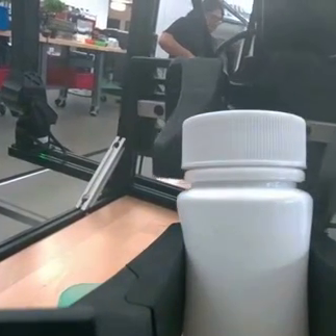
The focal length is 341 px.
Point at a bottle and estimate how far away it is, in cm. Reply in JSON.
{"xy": [244, 208], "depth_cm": 8.2}
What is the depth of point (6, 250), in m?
0.415
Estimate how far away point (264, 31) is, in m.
0.177
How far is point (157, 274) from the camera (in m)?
0.072
